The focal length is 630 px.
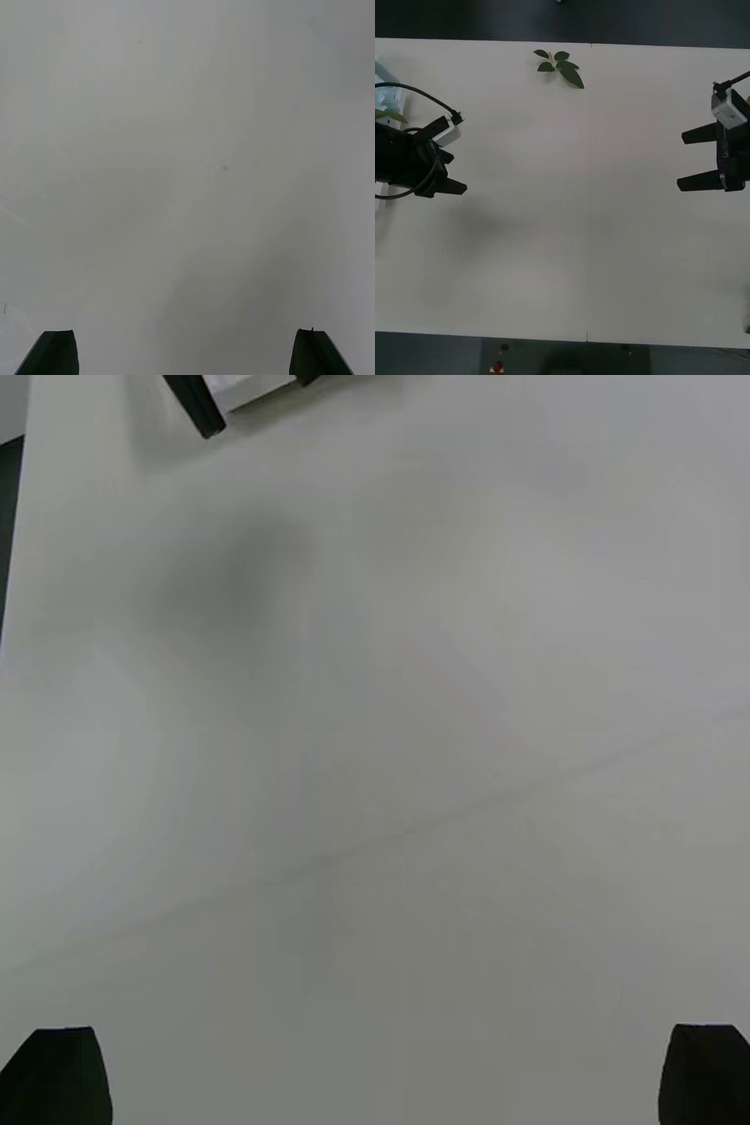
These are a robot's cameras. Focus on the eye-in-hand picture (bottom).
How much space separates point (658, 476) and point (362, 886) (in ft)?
1.101

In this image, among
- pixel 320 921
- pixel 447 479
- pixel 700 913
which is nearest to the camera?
pixel 700 913

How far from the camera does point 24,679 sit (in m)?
0.497

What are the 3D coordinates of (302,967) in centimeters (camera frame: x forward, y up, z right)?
(32.6, -11.2, -3.7)

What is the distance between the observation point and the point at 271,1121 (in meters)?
0.296

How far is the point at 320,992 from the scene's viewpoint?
0.318 meters

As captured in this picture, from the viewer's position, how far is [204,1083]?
31.2 cm

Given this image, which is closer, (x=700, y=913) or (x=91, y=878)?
(x=700, y=913)

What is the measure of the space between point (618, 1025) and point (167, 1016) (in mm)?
224

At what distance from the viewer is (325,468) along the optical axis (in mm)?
522

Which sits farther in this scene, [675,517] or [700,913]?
[675,517]

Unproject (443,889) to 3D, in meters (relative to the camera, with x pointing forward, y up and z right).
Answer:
(0.326, -0.072, 0.035)

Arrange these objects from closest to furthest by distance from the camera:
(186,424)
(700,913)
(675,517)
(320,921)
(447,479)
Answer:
1. (700,913)
2. (320,921)
3. (675,517)
4. (447,479)
5. (186,424)

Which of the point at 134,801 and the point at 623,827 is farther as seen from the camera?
the point at 134,801

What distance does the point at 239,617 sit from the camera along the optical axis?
46.3cm

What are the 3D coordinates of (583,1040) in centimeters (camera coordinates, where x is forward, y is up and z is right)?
(27.8, -12.7, 9.1)

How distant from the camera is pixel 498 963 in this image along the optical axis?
302mm

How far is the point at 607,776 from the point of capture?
0.331 m

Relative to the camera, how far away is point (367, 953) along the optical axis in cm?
32.1

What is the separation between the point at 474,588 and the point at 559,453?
13.6 cm

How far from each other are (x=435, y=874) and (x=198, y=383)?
1.040 ft

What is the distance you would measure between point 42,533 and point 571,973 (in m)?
0.597

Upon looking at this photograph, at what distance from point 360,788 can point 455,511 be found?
22.5 centimetres
